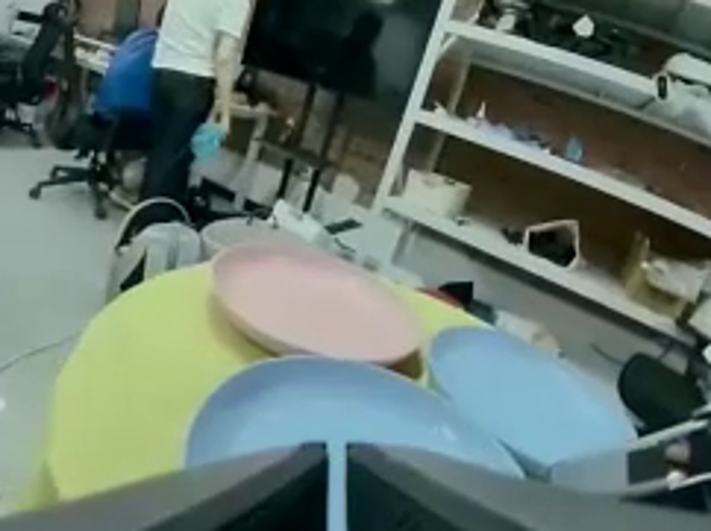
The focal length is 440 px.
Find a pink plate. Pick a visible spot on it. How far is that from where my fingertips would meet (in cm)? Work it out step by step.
Where the fingertips would meet: pixel (366, 432), depth: about 11.0 cm
Pink plate: pixel (295, 300), depth: about 52.6 cm
Forward = object depth - fingertip depth = 52.6 - 11.0 = 41.6 cm
Right of the fingertips: about -5.7 cm
Down from the fingertips: about 3.3 cm
Distance = sqrt(forward^2 + right^2 + down^2) = sqrt(41.6^2 + (-5.7)^2 + 3.3^2) = 42.1 cm
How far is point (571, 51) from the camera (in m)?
1.635
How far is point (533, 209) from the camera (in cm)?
230.8
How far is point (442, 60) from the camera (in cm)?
243.3
